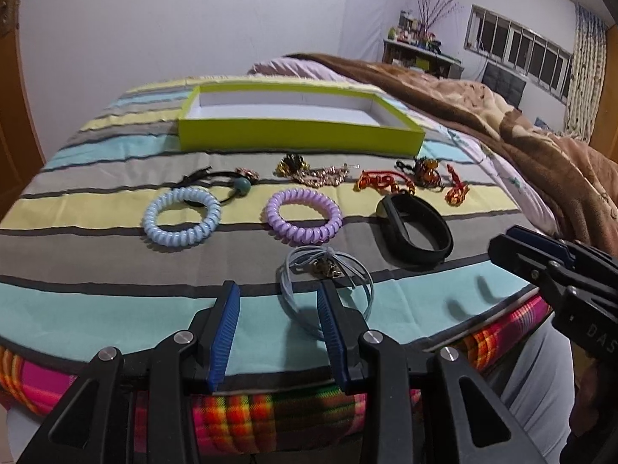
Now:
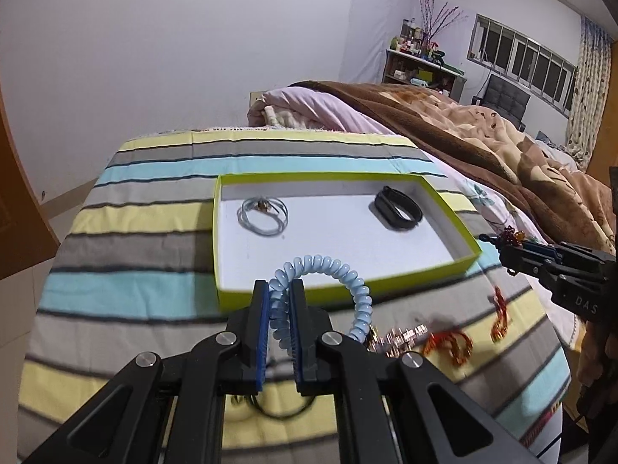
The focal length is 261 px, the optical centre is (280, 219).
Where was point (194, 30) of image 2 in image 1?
[196, 17]
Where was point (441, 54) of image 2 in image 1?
[438, 44]
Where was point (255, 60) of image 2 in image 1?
[254, 45]
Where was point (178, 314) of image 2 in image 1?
[148, 153]
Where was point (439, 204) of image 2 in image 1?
[389, 110]
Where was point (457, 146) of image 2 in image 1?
[436, 105]
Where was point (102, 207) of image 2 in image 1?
[106, 116]
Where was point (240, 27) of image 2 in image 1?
[239, 15]
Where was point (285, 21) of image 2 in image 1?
[282, 9]
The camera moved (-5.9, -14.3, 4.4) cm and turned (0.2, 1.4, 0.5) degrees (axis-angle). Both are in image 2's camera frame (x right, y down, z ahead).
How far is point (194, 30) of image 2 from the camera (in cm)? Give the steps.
Same point in image 1: (196, 17)
Lens distortion: too large to triangulate
Depth ≈ 94.0 cm
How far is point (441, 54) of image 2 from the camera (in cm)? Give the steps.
Same point in image 1: (438, 44)
Lens distortion: too large to triangulate
Depth ≈ 175.1 cm
